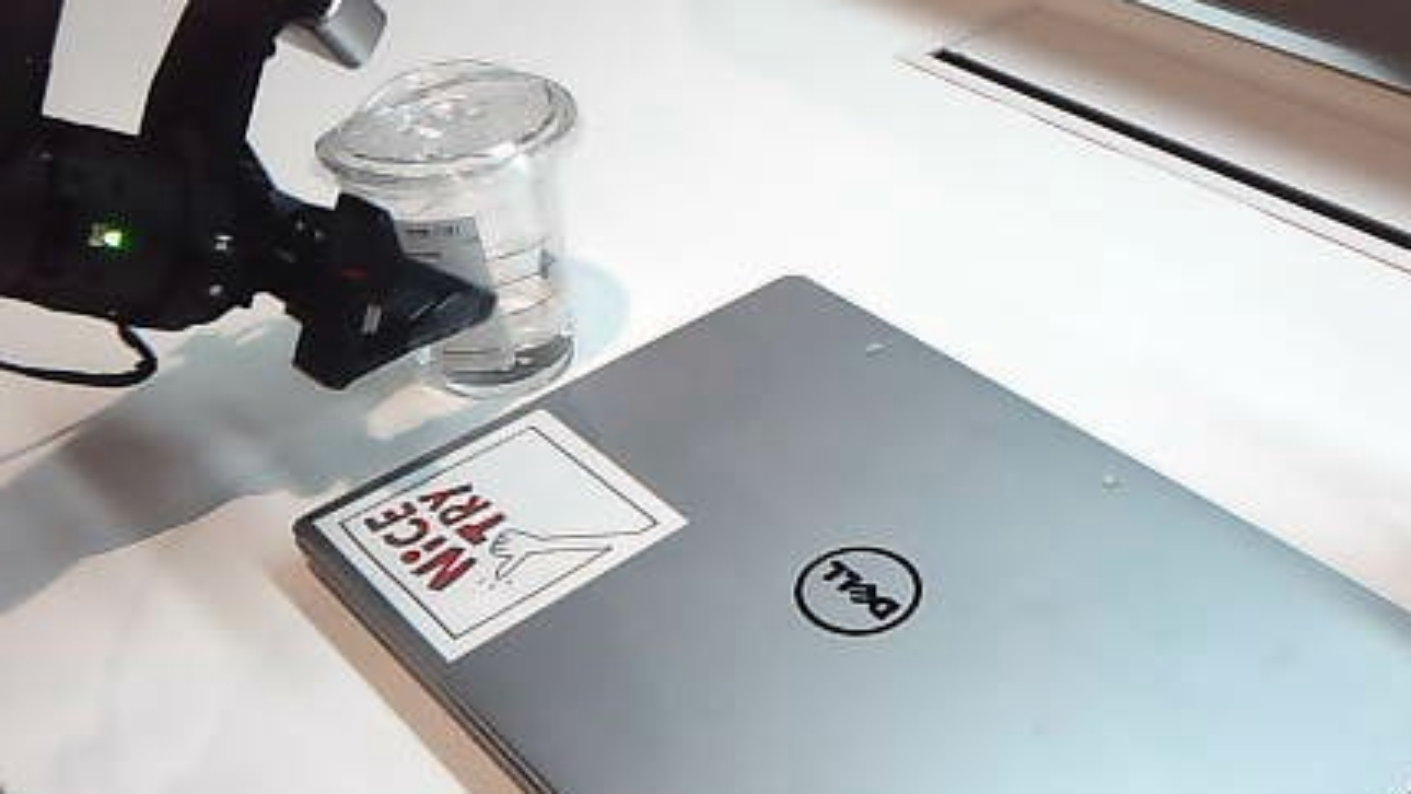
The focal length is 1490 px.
In the image, the round Dell logo is, relative to the white sticker, on the right.
Seen from the camera, the offset of the laptop near (1038, 716) from the coffee cup near (461, 228) is 0.195 m right, 0.154 m down and 0.111 m back.
Considering only the image's vertical axis, the way the coffee cup lies from the white sticker is up.
Sliding the round Dell logo over to the laptop would move it in the image in this vertical direction: down.
